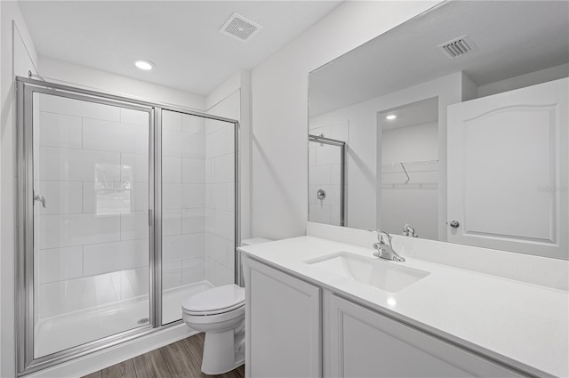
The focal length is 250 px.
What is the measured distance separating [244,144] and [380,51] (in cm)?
136

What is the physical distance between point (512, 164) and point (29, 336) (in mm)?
2686

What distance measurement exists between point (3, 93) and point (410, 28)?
2128mm

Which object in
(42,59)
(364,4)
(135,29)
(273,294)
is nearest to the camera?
(273,294)

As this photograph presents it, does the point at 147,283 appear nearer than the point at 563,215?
No

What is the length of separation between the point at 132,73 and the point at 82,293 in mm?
2033

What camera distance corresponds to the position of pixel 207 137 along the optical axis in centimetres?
241

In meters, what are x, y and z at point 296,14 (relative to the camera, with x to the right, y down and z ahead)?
(0.08, -1.13, 1.60)

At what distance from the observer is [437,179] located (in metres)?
1.12

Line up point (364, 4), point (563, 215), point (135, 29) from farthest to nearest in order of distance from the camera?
point (135, 29)
point (364, 4)
point (563, 215)

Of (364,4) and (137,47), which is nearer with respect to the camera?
(364,4)

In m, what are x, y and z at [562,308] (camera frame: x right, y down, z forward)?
(0.79, 0.34, 0.69)

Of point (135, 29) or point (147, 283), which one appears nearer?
point (135, 29)

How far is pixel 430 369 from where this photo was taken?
2.06 ft

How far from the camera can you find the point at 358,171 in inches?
57.6

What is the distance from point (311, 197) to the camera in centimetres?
171

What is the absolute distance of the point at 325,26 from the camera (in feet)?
5.26

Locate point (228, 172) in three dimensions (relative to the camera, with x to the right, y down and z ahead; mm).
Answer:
(-546, -157, 2410)

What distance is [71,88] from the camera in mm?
1662

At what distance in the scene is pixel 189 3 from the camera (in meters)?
1.50

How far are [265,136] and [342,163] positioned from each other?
84 cm

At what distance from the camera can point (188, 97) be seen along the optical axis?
286cm

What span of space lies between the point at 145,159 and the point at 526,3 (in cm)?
245
